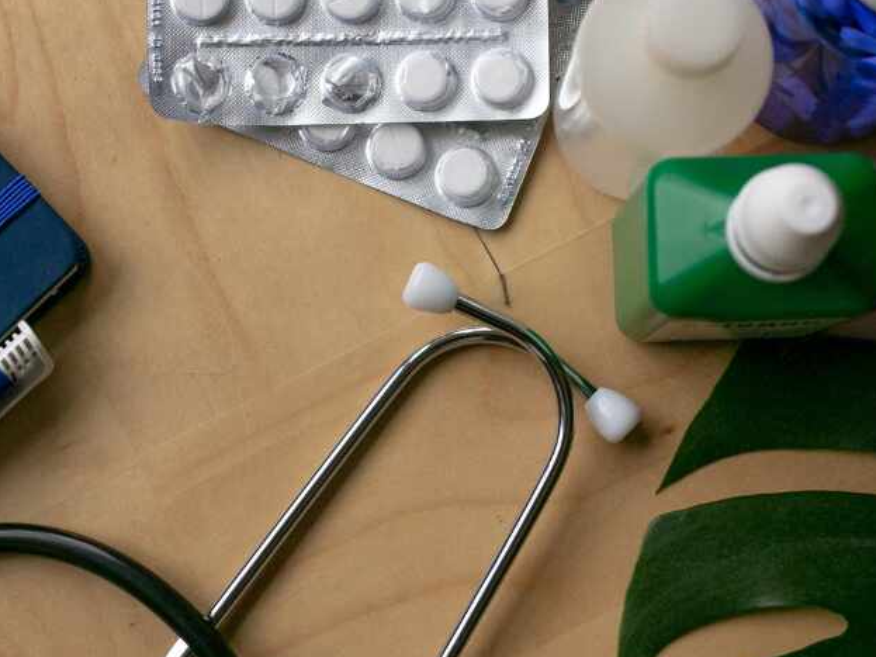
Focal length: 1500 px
Tell me the distance between the camera and the green plastic bottle at x=750, y=246. Measure in millimetres. About 298 mm.
Which is farther out, the blister pack of white tablets at x=349, y=40 or the white plastic bottle at x=660, y=73? The blister pack of white tablets.
